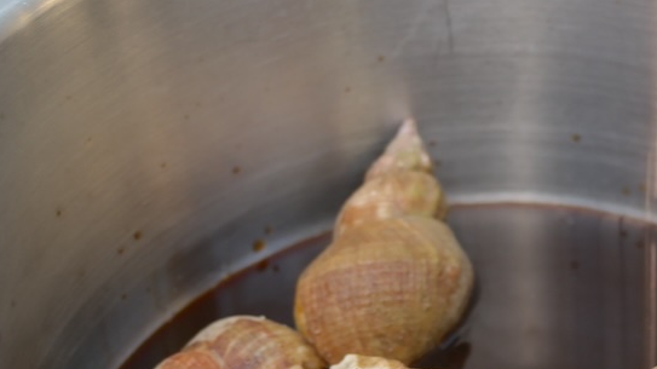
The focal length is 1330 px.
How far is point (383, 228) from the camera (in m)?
0.314
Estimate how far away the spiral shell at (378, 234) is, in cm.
33.4
